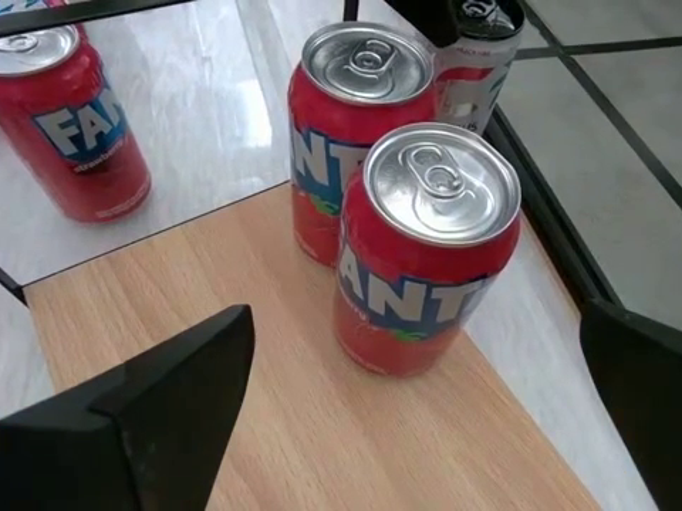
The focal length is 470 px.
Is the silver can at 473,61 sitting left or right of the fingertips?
right
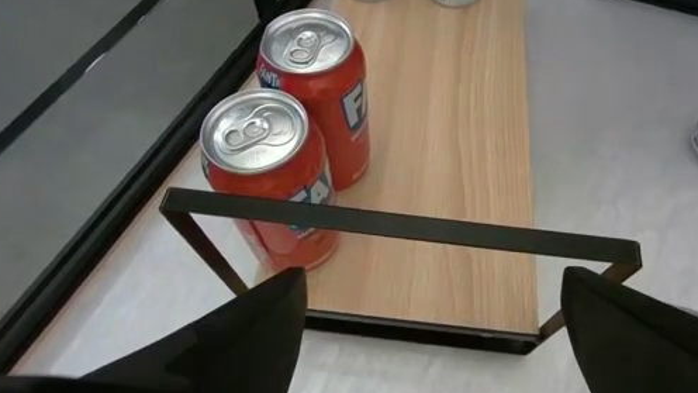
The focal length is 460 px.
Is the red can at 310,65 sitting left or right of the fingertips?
left
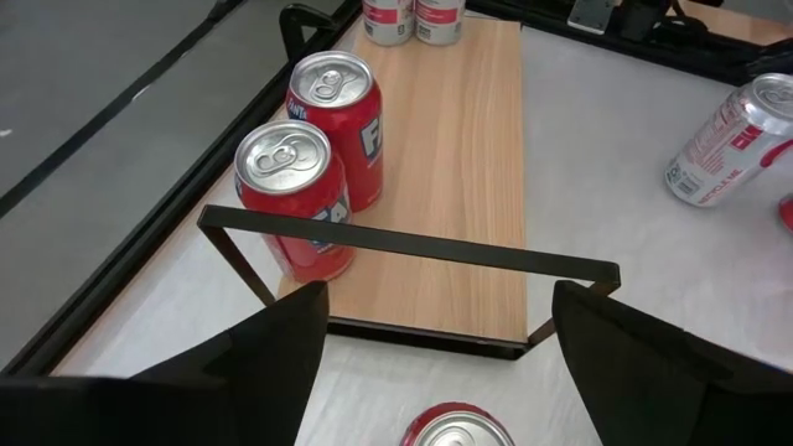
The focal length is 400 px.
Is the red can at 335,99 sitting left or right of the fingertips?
left
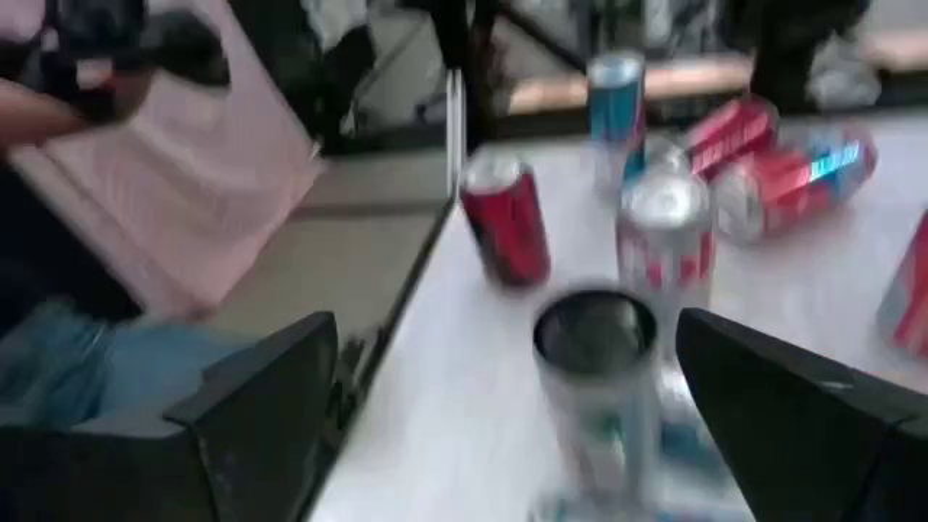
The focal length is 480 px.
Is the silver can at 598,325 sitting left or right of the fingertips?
right
